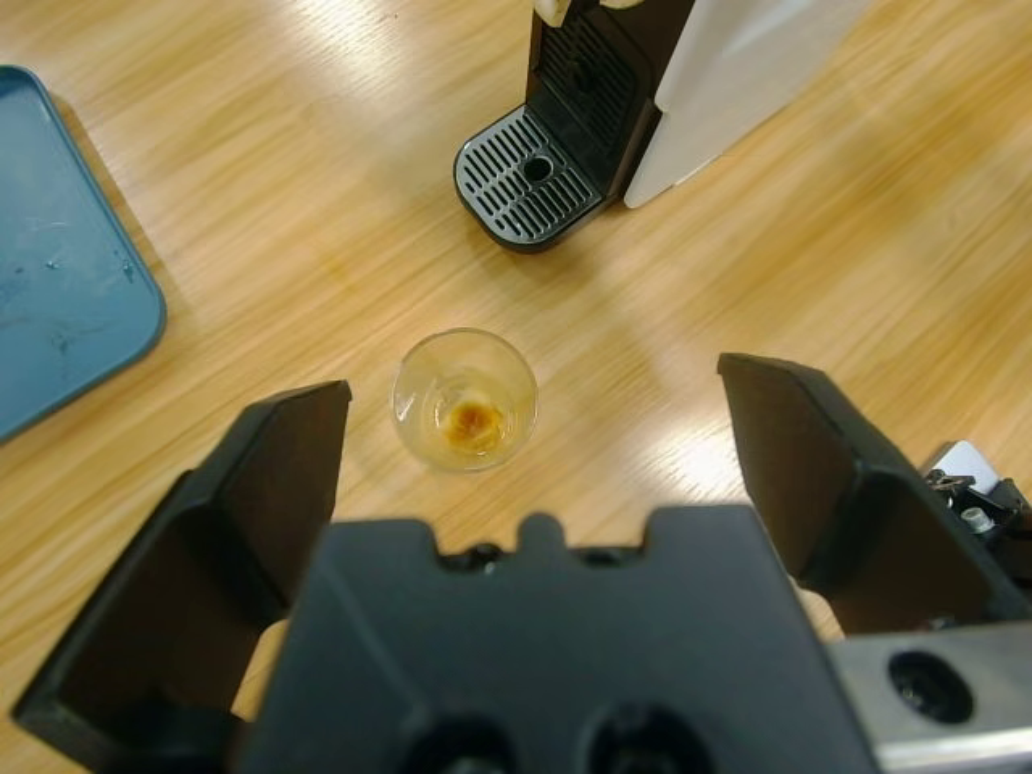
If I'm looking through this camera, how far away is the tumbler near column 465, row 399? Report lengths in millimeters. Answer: Somewhere near 314 millimeters.
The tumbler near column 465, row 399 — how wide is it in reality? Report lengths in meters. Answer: About 0.094 meters across.
